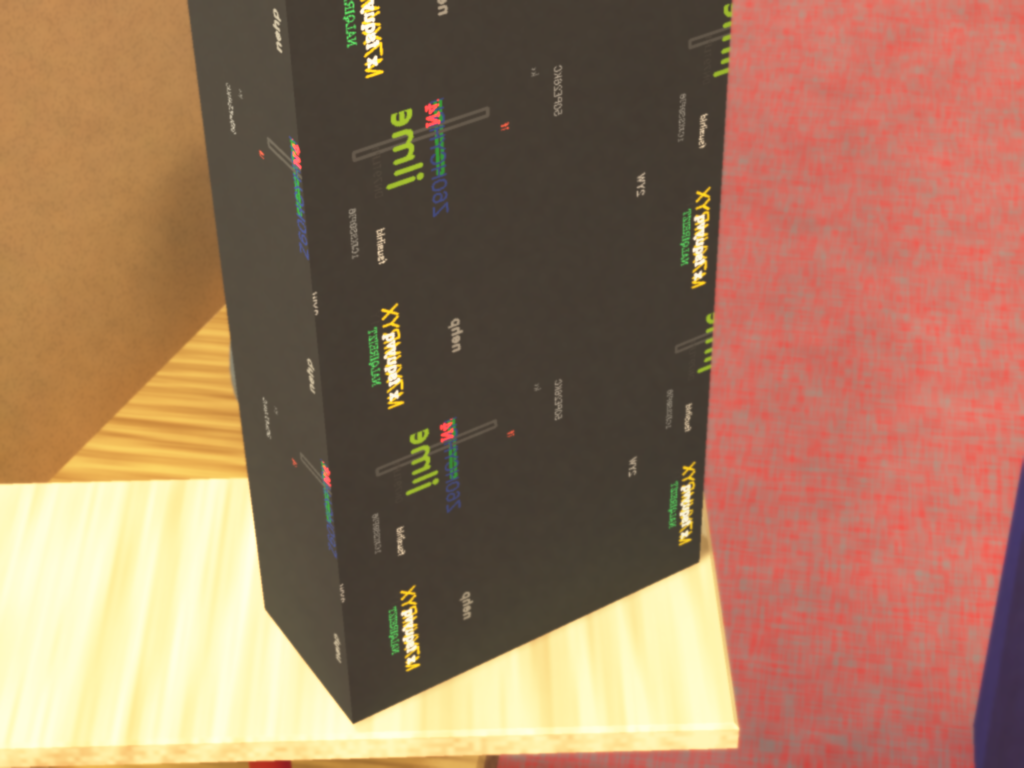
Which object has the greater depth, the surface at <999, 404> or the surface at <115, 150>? surface at <999, 404>
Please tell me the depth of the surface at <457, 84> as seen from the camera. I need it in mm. 353
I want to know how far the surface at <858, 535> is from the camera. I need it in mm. 1788
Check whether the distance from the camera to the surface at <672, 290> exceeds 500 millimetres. no
